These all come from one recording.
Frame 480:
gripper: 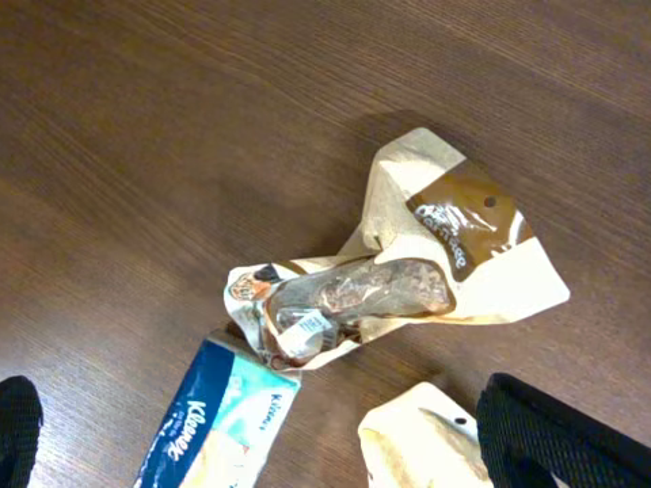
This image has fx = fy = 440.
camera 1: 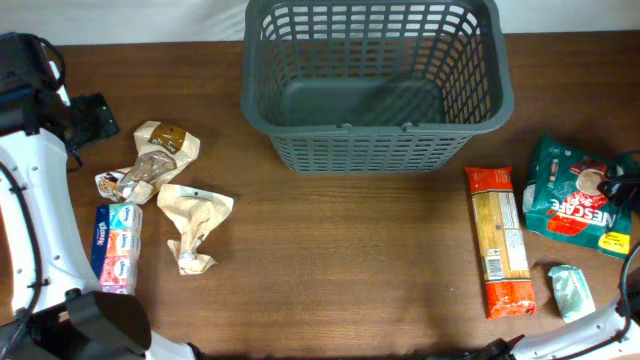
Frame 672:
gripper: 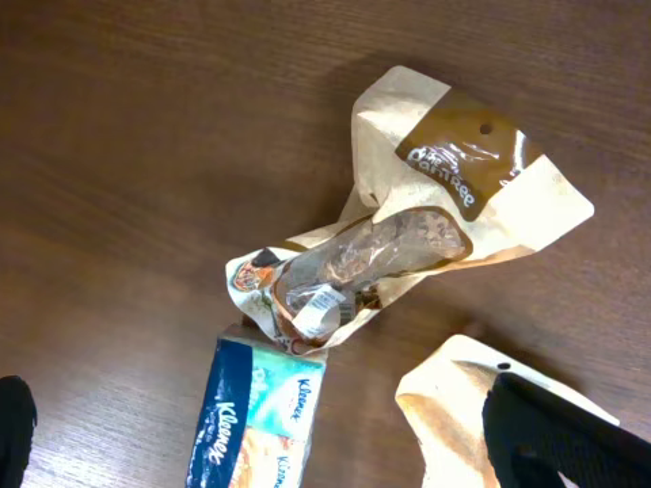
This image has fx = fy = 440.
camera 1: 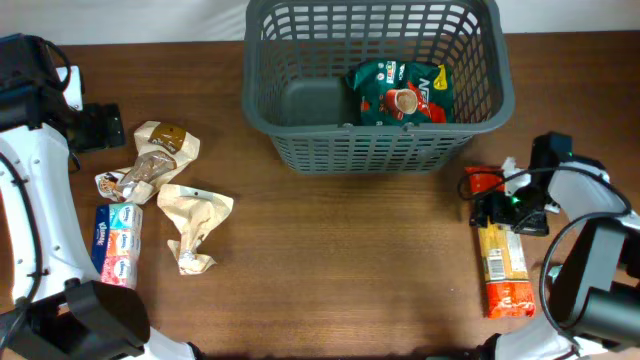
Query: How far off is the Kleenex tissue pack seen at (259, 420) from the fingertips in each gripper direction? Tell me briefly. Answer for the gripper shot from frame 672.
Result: Approximately 0.007 m left, 0.156 m down and 0.135 m forward.
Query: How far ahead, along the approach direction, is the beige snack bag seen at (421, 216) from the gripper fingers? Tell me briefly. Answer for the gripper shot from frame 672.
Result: The beige snack bag seen at (421, 216) is 0.176 m ahead.
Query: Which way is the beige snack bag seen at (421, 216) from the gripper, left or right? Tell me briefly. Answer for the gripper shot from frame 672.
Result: The answer is right.
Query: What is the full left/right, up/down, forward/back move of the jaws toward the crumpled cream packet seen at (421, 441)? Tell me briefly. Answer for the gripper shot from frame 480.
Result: Go 0.103 m right, 0.180 m down and 0.139 m forward.
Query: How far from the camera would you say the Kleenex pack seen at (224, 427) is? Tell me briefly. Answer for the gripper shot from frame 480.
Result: Roughly 0.294 m from the viewpoint.
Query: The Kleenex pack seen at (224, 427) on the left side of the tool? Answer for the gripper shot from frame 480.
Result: Yes
